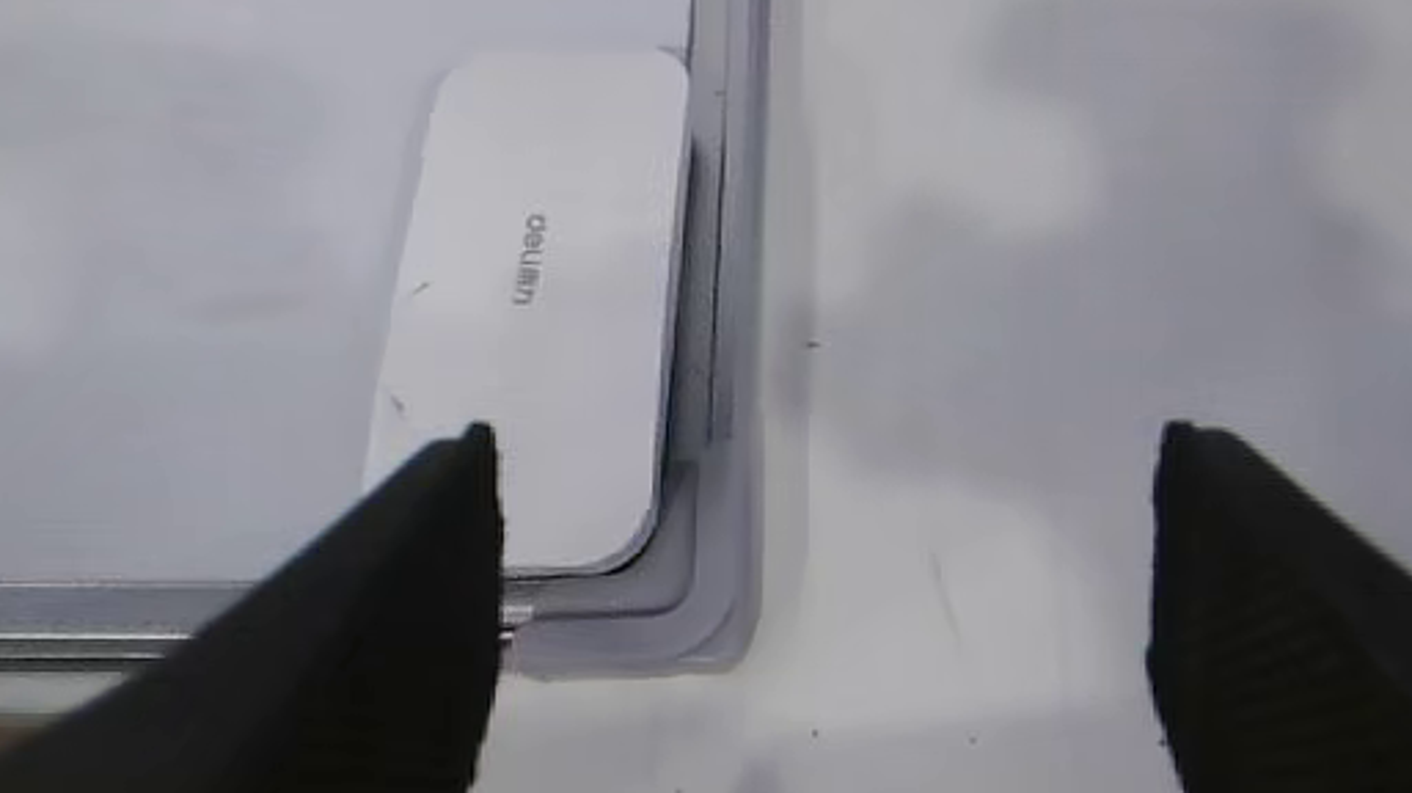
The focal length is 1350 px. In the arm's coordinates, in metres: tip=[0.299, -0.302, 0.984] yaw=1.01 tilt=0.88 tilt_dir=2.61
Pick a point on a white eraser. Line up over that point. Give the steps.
White eraser: at (546, 221)
Spot straight below the gripper: (836, 748)
Offset right in the picture ≈ -0.065 m
Offset up in the picture ≈ 0.111 m
Picture right, in the arm's axes = (cos(yaw), sin(yaw)) = (cos(1.01), sin(1.01)) = (0.532, 0.847)
Picture up, in the arm's axes = (-sin(yaw), cos(yaw)) = (-0.847, 0.532)
Move = offset right × picture right + offset up × picture up = -0.065 × (0.532, 0.847) + 0.111 × (-0.847, 0.532) = (-0.129, 0.004) m
New position = tip + move = (0.299, -0.302) + (-0.129, 0.004) = (0.170, -0.298) m
Distance to move = √((-0.129)² + 0.004²) = 0.129 m
Lined up before the move (within 0.02 m)? 0.129 ≥ 0.02, so no
